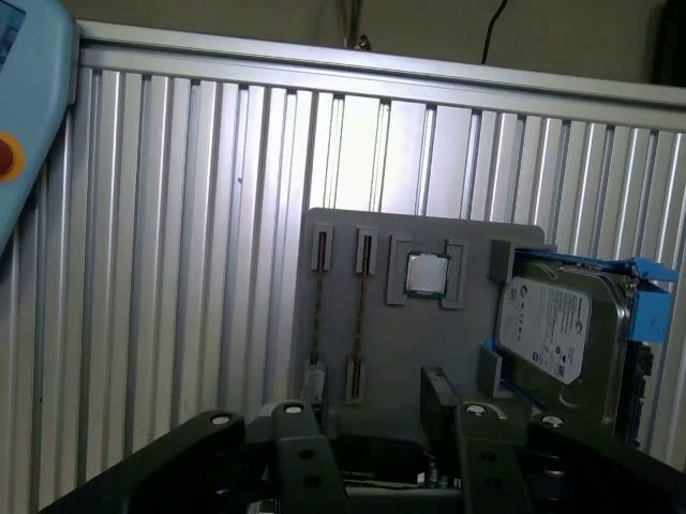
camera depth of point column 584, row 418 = 24.3 cm
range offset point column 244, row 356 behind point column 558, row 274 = 9.0 cm
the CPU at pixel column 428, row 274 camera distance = 35.0 cm
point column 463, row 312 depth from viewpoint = 36.5 cm
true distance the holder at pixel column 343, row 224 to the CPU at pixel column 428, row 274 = 8.2 cm
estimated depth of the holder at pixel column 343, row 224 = 35.4 cm
